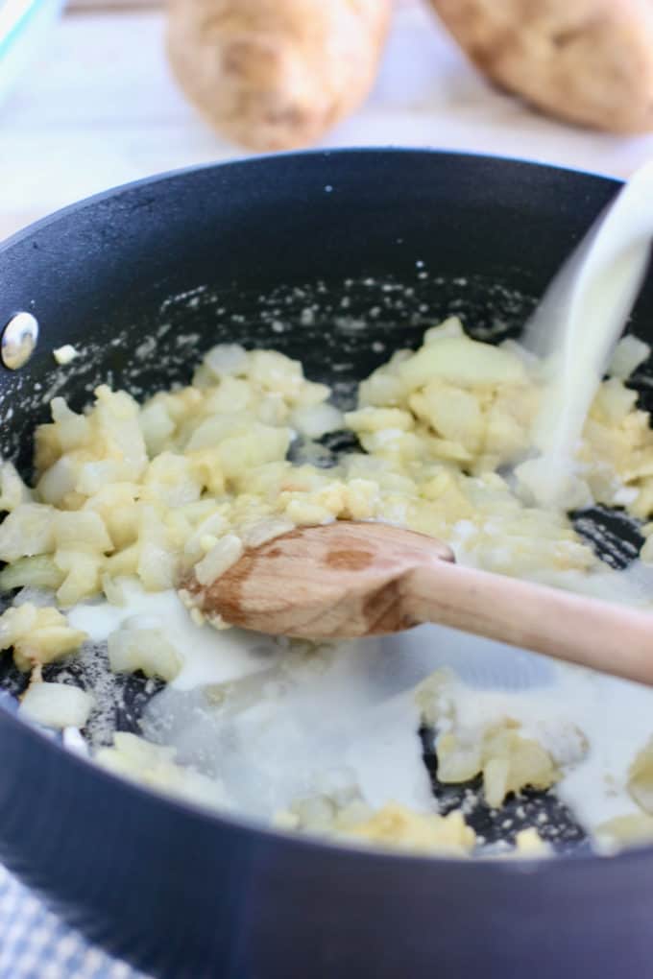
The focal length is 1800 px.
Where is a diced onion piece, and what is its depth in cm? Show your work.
Pixel: (57, 704)
Edges: (20, 702), (92, 707)
Apparent span = sqrt((92 - 20)**2 + (707 - 702)**2) = 72 px
Real span ~ 1.6 cm
Depth = focal length * real span / apparent span = 1800 * 1.6 / 72 = 40.0 cm
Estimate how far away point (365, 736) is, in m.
0.40
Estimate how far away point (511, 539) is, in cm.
44.1
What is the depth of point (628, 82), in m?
0.56
